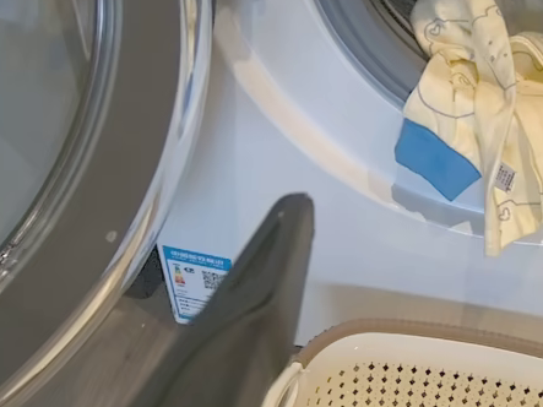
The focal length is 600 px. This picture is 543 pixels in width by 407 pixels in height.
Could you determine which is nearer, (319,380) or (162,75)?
(162,75)

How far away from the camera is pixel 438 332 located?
0.508 meters

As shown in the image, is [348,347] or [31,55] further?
[348,347]

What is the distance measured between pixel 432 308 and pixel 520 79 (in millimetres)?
227

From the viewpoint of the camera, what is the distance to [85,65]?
0.323m

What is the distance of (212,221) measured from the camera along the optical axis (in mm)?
562

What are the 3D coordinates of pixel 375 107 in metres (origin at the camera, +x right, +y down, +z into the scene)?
(0.075, -0.071, 0.443)

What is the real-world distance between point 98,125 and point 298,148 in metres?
0.177

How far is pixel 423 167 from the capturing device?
431 millimetres

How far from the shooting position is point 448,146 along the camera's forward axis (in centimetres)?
41.7

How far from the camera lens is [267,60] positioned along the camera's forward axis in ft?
1.471

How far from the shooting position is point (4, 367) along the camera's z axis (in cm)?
27.4

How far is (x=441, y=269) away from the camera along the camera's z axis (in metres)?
0.509

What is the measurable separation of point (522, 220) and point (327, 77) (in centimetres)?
17.7

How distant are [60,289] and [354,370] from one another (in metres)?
0.308

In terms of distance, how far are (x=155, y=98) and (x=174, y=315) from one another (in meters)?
0.440

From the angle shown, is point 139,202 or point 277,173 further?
point 277,173

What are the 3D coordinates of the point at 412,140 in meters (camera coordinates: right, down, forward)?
(0.100, -0.044, 0.426)

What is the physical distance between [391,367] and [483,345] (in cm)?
8.3

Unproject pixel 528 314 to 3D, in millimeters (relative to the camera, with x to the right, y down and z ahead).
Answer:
(223, 102, 509)

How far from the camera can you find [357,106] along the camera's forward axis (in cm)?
44.9
